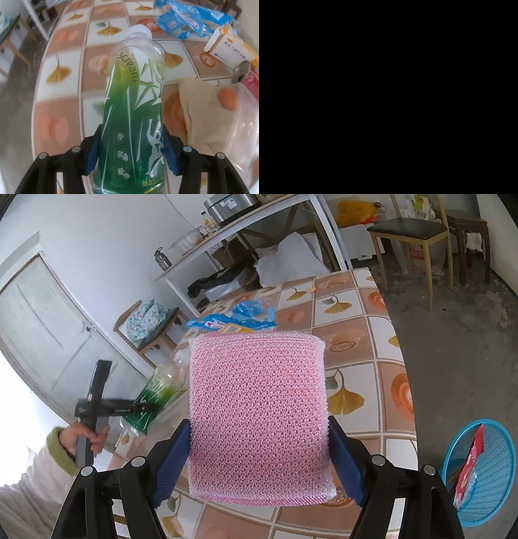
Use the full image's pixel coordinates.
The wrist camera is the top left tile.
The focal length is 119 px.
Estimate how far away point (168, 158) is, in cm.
8.2
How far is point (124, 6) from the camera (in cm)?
26.5
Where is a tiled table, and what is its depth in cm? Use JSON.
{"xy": [60, 125], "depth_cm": 14.3}
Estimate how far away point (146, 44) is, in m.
0.12
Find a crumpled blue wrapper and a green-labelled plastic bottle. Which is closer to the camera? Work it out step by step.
Crumpled blue wrapper: at (182, 22), depth ≈ 20.2 cm
Green-labelled plastic bottle: at (131, 90), depth ≈ 10.4 cm
Compare the depths: 10.4 < 20.2
Closer: green-labelled plastic bottle
